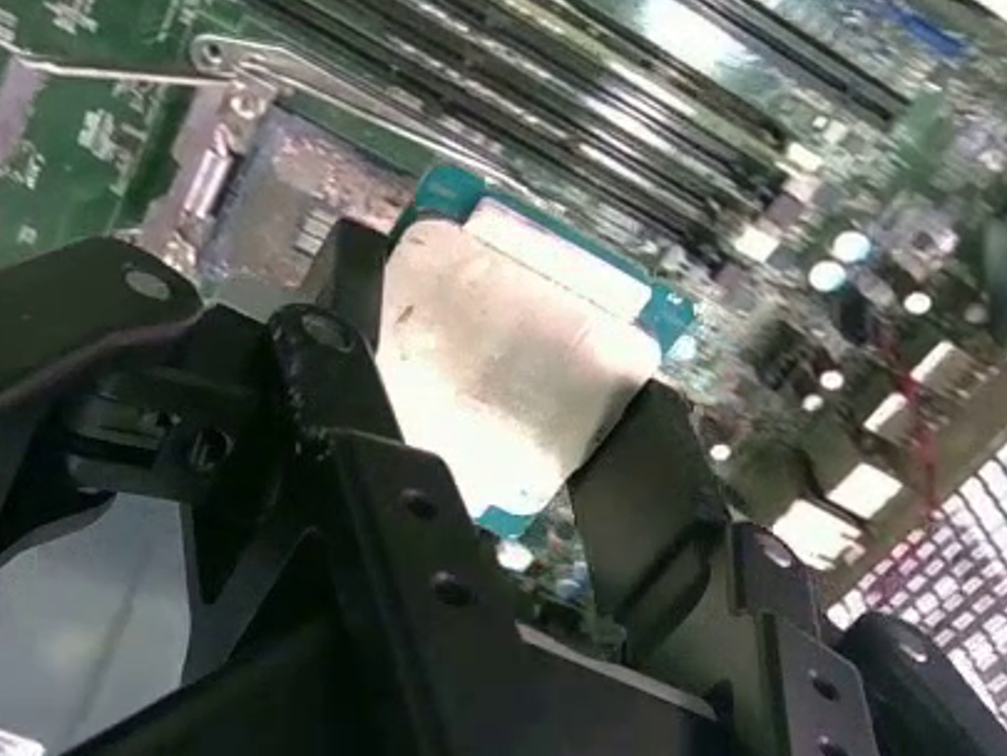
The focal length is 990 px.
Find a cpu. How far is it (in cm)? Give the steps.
Location: (515, 364)
Edge pixels: (384, 272), (606, 427)
Size in the image = √((606 - 384)² + (427 - 272)²) = 271 px
Real size ≈ 4.2 cm
Distance = focal length · real size / size in the image = 990 · 4.2 / 271 = 15.3 cm
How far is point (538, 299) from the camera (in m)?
0.14
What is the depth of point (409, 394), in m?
0.15
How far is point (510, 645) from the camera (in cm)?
7.8
